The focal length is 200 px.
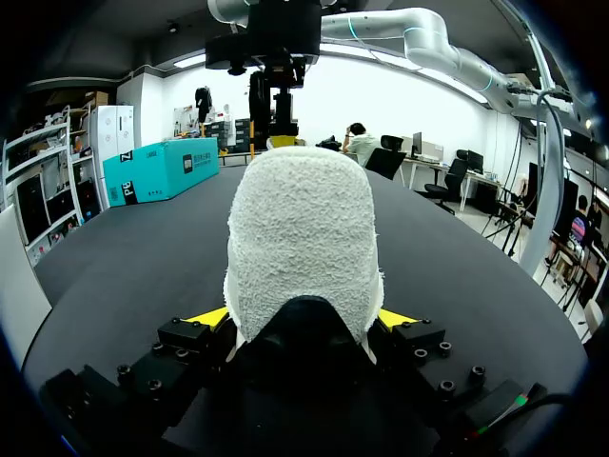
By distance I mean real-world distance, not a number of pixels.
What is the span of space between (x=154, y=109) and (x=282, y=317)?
4.122 m

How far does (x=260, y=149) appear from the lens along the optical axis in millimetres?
2479

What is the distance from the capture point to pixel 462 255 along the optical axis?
0.221 metres

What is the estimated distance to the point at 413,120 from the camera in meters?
2.779

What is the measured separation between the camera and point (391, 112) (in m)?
2.740

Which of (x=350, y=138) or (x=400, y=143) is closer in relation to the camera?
(x=400, y=143)

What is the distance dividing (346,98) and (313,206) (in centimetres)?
343.6

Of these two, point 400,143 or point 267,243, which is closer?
point 267,243

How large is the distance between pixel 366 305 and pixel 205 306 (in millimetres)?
133

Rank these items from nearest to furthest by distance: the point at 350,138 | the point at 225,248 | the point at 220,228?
the point at 225,248
the point at 220,228
the point at 350,138

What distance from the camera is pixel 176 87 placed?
2.373m

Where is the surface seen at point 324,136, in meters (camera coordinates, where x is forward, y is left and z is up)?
(2.910, -0.339, 1.534)

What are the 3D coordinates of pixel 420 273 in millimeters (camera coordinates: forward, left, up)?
(191, -129, -44)

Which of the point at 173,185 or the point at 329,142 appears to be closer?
the point at 173,185

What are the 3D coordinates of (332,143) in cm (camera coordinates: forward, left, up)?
(256.3, -41.4, 124.8)

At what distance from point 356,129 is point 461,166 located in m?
1.709

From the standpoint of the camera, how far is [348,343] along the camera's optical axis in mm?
70

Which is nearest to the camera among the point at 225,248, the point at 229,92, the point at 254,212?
the point at 254,212

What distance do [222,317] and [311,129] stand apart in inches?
127.63

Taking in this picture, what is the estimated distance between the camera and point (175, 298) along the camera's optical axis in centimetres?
15.0

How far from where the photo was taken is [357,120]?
2.806 meters

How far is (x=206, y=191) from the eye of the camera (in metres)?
0.491

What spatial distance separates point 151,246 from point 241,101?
3.332 m
